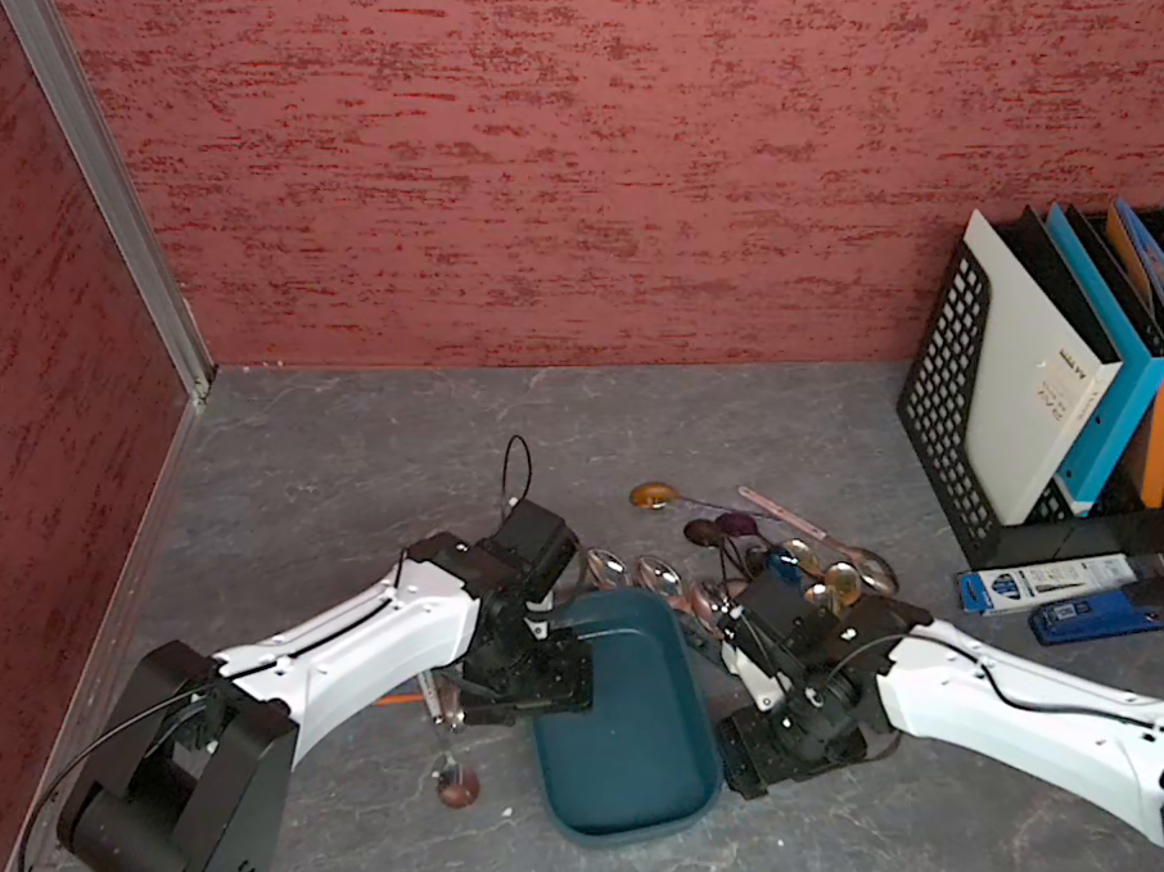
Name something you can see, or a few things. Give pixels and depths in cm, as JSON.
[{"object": "purple iridescent spoon", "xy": [730, 524], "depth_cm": 107.7}, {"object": "copper bowl spoon", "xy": [459, 786], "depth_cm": 86.5}, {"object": "gold spoon at back", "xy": [659, 495], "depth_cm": 111.3}, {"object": "black mesh file rack", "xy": [947, 406], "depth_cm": 106.7}, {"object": "white folder", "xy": [1037, 374], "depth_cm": 87.2}]
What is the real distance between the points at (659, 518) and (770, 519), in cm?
12.9
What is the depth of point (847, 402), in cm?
121.2
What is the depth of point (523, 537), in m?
0.734
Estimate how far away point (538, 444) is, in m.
1.155
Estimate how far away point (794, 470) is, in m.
1.134
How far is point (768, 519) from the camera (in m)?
1.088
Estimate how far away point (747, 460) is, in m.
1.148
